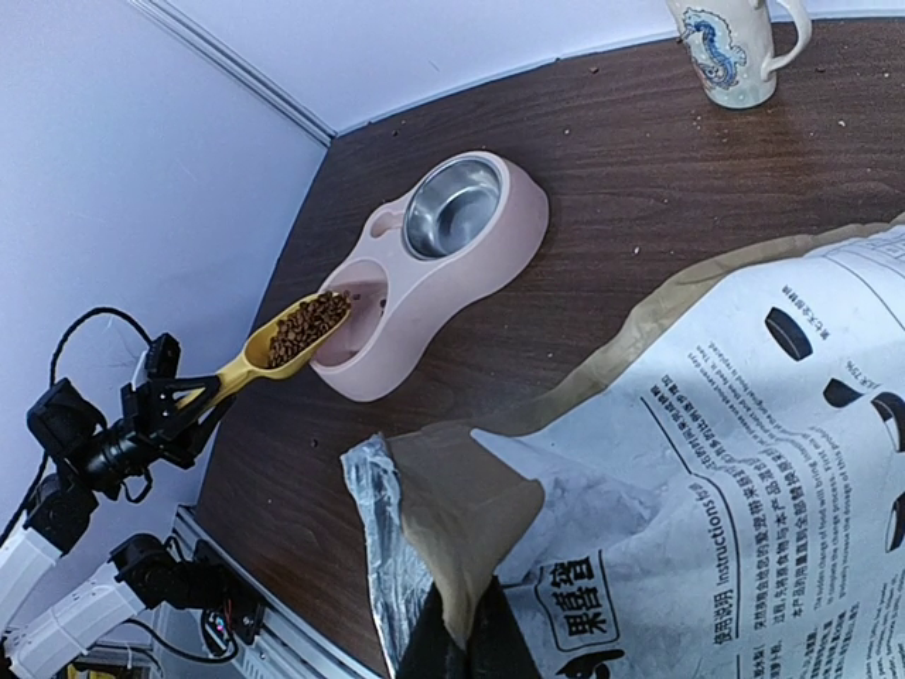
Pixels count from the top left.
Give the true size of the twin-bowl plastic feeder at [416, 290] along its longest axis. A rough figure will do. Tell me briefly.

At its longest, the twin-bowl plastic feeder at [416, 290] measures roughly 29cm.

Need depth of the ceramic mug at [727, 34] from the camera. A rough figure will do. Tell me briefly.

In camera coordinates, the ceramic mug at [727, 34] has a depth of 28cm.

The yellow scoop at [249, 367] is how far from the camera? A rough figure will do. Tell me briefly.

The distance between the lens and the yellow scoop at [249, 367] is 44cm.

